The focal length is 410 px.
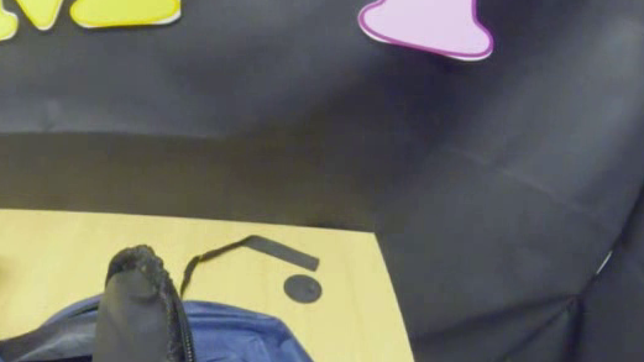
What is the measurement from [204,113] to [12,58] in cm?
31.4

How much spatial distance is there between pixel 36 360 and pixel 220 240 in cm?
36.3

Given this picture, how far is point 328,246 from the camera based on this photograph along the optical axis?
2.175 feet

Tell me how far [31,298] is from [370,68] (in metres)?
0.588

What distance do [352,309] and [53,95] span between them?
56.1 cm

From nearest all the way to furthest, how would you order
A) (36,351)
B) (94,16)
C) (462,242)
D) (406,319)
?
(36,351)
(94,16)
(462,242)
(406,319)

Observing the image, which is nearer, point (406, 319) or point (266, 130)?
point (266, 130)

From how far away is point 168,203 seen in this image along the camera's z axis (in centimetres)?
64.3

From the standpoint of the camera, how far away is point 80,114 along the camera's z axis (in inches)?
20.60

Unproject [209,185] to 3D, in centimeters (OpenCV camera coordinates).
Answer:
(-17.3, 0.6, 62.4)

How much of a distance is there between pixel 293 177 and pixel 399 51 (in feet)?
0.880

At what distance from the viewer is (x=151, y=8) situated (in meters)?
0.462

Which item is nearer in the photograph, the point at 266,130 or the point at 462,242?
the point at 266,130

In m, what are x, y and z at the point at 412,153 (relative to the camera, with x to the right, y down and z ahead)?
(0.131, -0.050, 0.588)

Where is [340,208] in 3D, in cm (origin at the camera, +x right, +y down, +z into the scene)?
(3.0, 4.8, 66.6)

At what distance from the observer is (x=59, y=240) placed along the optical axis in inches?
22.29

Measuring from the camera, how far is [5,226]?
22.66 inches

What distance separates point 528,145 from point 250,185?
436 mm

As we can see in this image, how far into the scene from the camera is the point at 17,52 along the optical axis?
18.26 inches

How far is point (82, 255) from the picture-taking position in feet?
1.785

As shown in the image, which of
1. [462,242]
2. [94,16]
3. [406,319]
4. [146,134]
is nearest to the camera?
[94,16]

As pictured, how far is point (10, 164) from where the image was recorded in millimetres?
555
